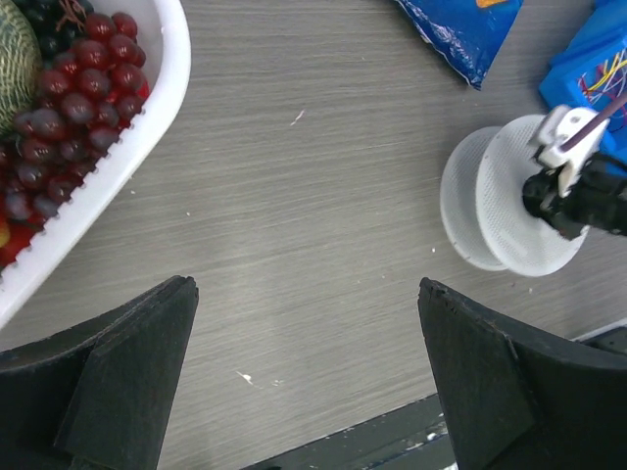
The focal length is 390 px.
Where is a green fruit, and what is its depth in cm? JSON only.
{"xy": [21, 56], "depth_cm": 26.0}
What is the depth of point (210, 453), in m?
0.410
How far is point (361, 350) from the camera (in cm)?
46.9
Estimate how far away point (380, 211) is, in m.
0.471
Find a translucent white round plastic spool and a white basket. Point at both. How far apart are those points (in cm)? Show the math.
Translucent white round plastic spool: pixel (458, 201), depth ~ 48.6 cm
White basket: pixel (162, 23), depth ~ 24.6 cm
Difference across the image ~ 29.5 cm
Depth difference = 48.6 - 24.6 = 24.0 cm
Total distance = sqrt(difference across the image**2 + depth difference**2) = sqrt(29.5**2 + 24.0**2) = 38.0 cm
